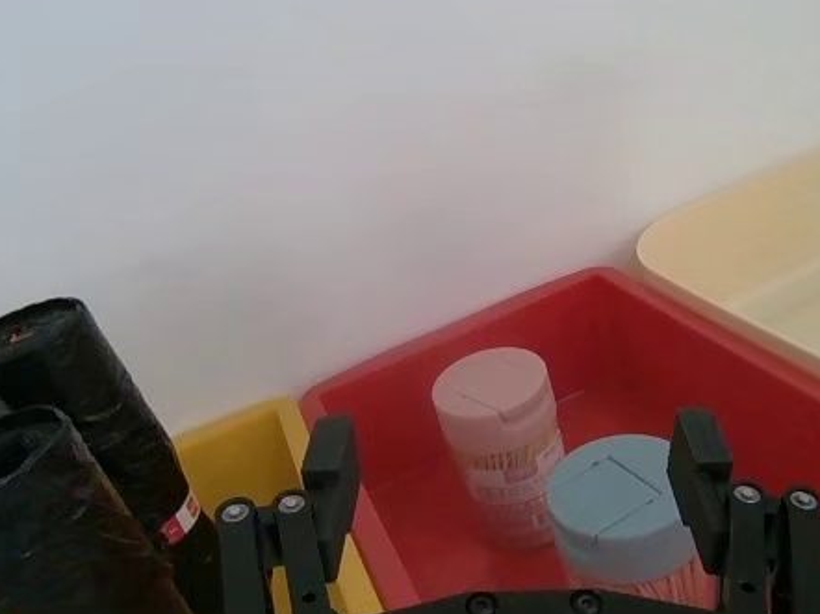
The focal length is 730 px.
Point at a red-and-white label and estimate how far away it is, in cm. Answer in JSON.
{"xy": [180, 524], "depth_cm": 26.1}
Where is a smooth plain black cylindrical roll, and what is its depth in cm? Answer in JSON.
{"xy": [26, 555], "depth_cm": 16.6}
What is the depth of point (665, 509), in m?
0.22
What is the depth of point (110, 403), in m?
0.25
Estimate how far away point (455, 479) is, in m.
0.36
